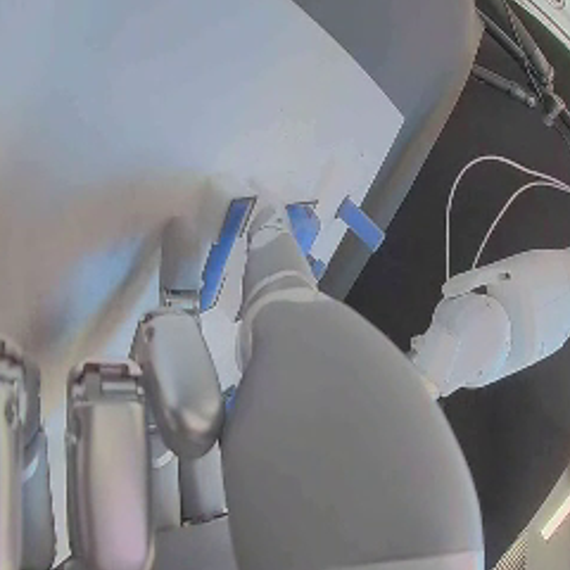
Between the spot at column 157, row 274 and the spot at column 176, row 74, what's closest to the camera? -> The spot at column 176, row 74
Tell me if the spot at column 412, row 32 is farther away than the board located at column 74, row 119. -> Yep
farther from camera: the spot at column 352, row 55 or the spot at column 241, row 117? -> The spot at column 352, row 55
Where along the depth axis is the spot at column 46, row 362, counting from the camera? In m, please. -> Around 0.095 meters
